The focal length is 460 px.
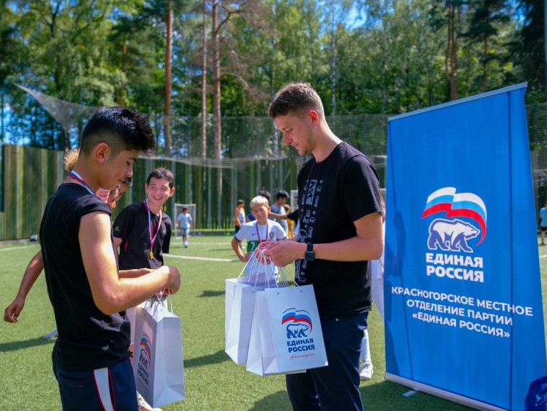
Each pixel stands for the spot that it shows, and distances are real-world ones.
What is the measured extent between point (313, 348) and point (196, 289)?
7.22 meters

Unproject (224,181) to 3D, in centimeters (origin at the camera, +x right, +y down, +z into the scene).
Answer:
(-306, -146, 2876)

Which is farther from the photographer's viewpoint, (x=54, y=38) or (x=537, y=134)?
(x=54, y=38)

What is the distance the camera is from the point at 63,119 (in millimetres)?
19170

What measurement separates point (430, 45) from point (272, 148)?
20.6 meters

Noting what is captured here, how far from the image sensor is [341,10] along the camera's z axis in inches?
1481

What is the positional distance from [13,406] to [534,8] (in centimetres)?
3039

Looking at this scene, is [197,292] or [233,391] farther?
[197,292]

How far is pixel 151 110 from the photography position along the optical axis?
34200 millimetres

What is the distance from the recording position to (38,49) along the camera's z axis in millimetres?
28933

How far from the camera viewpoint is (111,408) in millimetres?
1914

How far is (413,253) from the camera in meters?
4.06

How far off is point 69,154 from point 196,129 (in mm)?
19845

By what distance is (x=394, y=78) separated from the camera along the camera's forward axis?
126 ft

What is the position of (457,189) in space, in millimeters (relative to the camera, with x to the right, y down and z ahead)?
(1466, -129, 3708)

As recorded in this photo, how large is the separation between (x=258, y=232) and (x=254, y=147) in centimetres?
1728

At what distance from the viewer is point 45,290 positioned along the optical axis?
9.29 m

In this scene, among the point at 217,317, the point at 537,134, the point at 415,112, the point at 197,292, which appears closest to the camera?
the point at 415,112

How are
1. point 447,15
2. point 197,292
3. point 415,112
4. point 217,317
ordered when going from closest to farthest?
point 415,112
point 217,317
point 197,292
point 447,15

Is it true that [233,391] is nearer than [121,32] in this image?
Yes

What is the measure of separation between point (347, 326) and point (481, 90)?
35.3 metres

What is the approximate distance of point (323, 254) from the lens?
7.34ft

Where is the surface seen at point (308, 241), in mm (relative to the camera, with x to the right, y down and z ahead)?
(183, 191, 2466)
